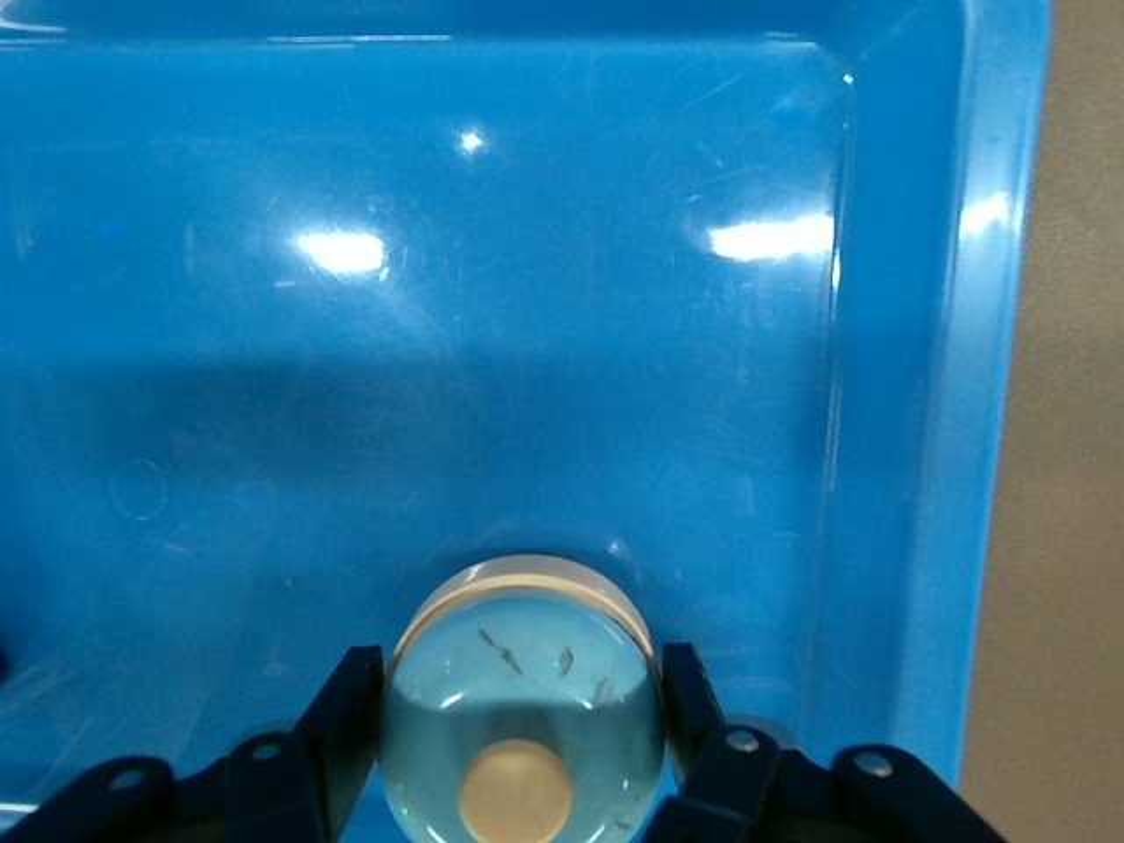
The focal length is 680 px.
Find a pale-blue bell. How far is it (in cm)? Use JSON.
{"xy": [524, 694], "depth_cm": 12.1}
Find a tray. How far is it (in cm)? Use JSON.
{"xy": [527, 315], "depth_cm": 16.0}
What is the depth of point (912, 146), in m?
0.131
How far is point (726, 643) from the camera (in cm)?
16.7
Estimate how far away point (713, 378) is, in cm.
15.8
